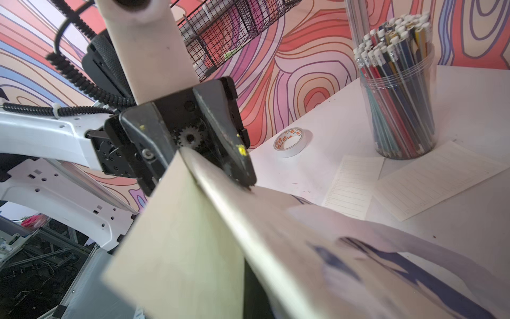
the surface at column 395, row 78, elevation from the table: 14.5 centimeters.
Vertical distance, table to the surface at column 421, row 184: 0.0 centimeters.
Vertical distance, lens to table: 29.7 centimeters.
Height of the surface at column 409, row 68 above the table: 15.1 centimeters.
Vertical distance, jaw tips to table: 21.4 centimeters.
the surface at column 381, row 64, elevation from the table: 16.9 centimeters.
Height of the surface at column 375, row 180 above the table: 0.0 centimeters.
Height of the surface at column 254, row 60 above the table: 21.0 centimeters.
